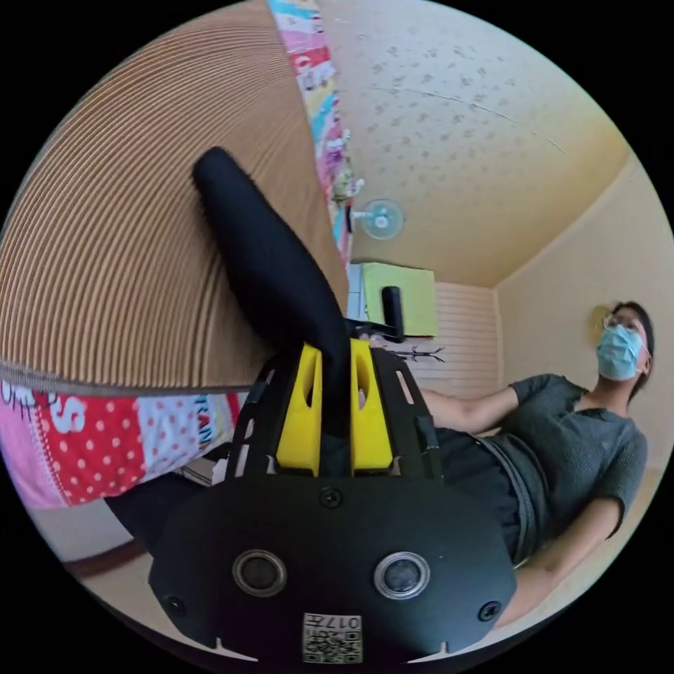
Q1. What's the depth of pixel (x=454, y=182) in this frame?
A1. roughly 112.0 cm

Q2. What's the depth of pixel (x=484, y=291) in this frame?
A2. roughly 266.4 cm

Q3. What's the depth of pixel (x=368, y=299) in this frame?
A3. roughly 234.8 cm

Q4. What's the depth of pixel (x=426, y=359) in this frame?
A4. roughly 254.9 cm

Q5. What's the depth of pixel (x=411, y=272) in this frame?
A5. roughly 247.0 cm

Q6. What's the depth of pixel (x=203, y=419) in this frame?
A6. roughly 20.7 cm

